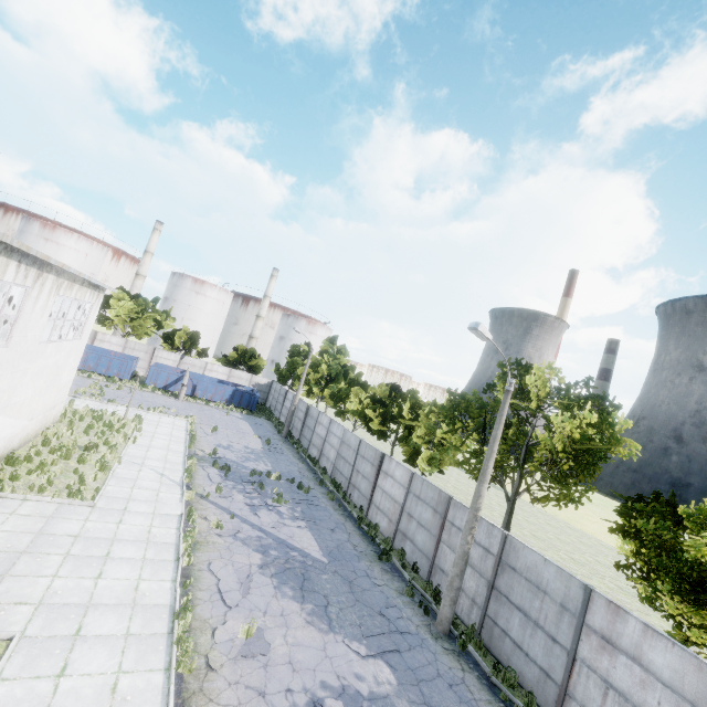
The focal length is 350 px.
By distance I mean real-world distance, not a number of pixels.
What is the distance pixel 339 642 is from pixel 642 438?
8490 cm

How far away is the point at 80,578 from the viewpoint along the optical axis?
9.51m

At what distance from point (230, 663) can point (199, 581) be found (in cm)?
302

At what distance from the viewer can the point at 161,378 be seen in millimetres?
37281

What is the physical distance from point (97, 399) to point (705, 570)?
32.8 m

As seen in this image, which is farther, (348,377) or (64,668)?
(348,377)

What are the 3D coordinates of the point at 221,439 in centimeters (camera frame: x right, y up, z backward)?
(-994, -644, -2661)

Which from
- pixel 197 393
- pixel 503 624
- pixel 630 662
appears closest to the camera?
pixel 630 662

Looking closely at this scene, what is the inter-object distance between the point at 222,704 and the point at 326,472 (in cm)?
1838

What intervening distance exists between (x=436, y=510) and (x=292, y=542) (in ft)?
20.9

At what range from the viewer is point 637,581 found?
1272cm

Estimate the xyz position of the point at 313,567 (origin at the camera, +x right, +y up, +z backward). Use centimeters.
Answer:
(-154, -815, -1348)

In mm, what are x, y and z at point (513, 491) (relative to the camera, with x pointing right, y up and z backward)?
(7733, -6663, -17125)

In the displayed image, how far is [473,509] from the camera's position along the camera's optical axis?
12242 mm

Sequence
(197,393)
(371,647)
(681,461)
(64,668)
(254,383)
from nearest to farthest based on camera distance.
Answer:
(64,668) → (371,647) → (197,393) → (254,383) → (681,461)

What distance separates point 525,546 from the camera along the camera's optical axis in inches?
462

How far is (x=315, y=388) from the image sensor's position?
37.9 meters

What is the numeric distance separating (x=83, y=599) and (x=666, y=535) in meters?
17.0

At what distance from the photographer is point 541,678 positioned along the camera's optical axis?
10180 millimetres

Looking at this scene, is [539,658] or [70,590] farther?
[539,658]

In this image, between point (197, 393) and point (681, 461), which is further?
point (681, 461)

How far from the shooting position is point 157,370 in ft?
122

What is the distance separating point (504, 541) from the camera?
40.6ft
